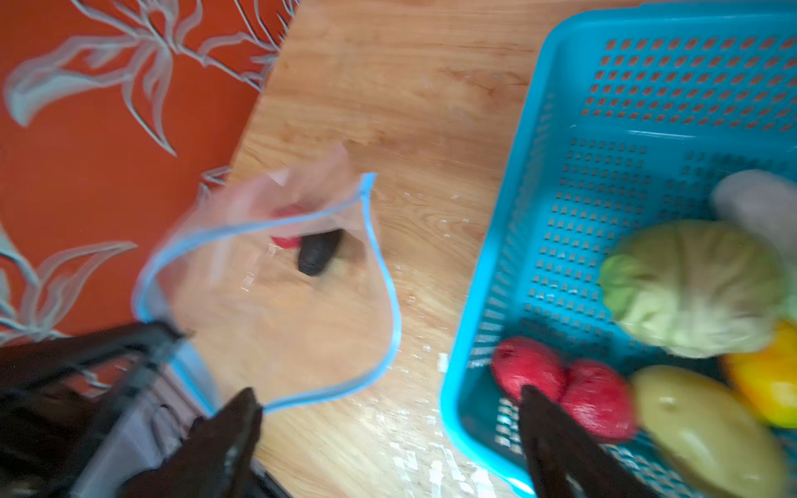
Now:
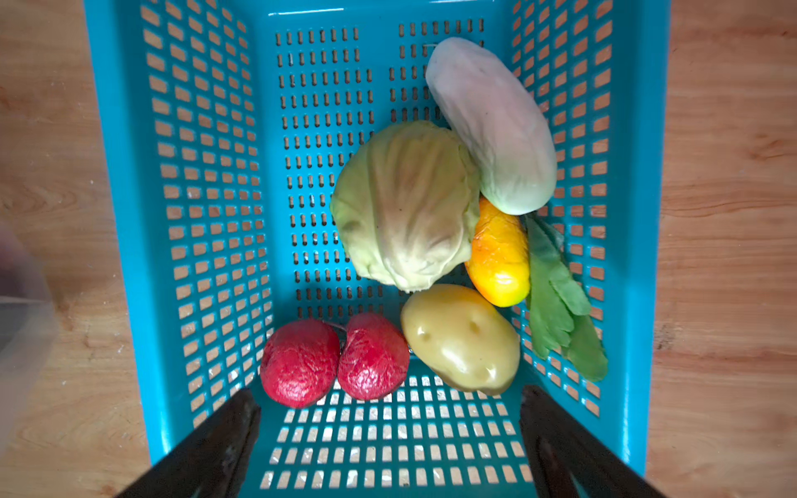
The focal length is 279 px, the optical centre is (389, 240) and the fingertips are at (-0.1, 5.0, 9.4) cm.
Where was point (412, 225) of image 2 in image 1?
[720, 293]
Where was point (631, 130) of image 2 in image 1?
out of view
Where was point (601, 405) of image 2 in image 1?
out of view
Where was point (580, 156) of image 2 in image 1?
out of view
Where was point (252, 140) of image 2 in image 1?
[535, 198]
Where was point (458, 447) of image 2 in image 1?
out of view
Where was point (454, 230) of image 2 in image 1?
[762, 313]
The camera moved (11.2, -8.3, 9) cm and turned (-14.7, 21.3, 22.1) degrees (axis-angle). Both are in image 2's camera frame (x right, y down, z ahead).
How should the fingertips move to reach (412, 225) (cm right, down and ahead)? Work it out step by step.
In image 1: (720, 293)
Lens distortion: small
Corrected for the turn = (720, 293) rotated by (14.7, -21.3, -22.1) degrees = (534, 137)
Shift in x = 534 - 412 = 122 px
Pixels from centre = 534 - 389 = 145 px
Depth = (focal length * move right - pixels from centre * move ahead) / shift = (279 * 11.2 - 145 * 9) / 122 = (3124.8 - 1305) / 122 = 1819.8 / 122 = 14.9 cm
Right of the camera = (x - centre x) * depth / focal length = (412 - 389) * 14.9 / 279 = 1.2 cm
Down from the camera = (y - centre y) * depth / focal length = (225 - 240) * 14.9 / 279 = -0.8 cm
From the fingertips = (right, down, depth) - fingertips = (1.2, -0.8, 14.9) - (-0.1, 5.0, 9.4) = (1.3, -5.8, 5.5) cm
Between the fingers? no
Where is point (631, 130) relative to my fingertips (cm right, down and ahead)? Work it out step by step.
In image 1: out of view, so can't triangulate
Depth by eye: about 13.1 cm
Right of the camera: about 11.4 cm
Down from the camera: about -4.8 cm
From the fingertips = (right, down, depth) - fingertips = (11.4, -4.8, 13.1) - (-0.1, 5.0, 9.4) = (11.5, -9.8, 3.7) cm
Between the fingers? no
